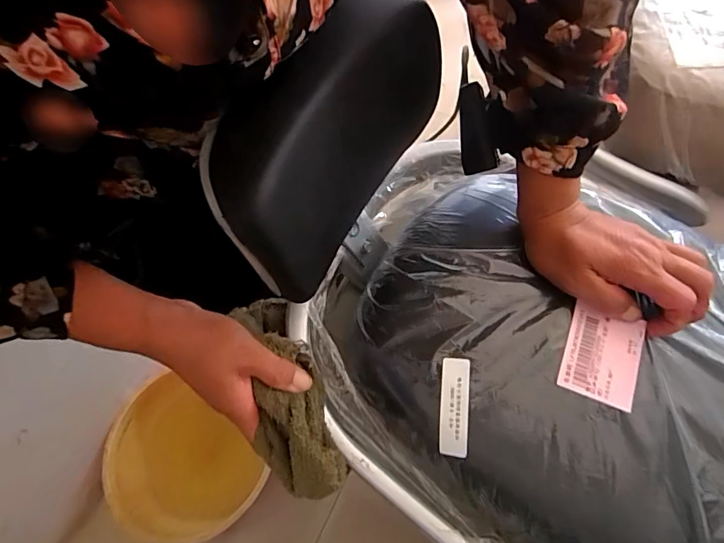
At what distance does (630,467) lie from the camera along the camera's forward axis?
30.4cm

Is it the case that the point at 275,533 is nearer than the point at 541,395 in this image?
No

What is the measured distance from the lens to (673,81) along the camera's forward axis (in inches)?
16.99

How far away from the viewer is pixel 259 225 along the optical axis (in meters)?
0.236

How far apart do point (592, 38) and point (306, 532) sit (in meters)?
1.331

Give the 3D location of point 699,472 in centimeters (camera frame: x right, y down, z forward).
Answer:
(24.2, 14.5, 30.2)

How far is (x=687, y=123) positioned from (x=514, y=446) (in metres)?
0.384

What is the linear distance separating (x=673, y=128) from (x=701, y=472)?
1.121 ft

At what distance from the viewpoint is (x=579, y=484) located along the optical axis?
304 millimetres

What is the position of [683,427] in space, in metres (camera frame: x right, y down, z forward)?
(0.239, 0.116, 0.313)

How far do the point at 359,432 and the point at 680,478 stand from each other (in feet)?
0.786

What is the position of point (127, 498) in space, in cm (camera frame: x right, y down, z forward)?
(-49.3, 48.1, 97.1)

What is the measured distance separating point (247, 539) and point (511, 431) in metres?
1.094

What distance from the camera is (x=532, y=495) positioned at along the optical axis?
12.26 inches

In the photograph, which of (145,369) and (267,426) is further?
(145,369)

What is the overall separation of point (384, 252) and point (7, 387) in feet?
2.532

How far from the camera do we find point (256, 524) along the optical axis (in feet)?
3.944

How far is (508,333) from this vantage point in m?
0.339

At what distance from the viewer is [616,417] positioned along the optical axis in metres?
0.311

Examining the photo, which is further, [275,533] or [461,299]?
[275,533]

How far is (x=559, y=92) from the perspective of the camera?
0.286 m

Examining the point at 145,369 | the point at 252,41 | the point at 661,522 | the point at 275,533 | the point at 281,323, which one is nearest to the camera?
the point at 252,41

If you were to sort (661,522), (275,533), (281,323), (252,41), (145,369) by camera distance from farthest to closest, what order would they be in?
(275,533)
(145,369)
(281,323)
(661,522)
(252,41)
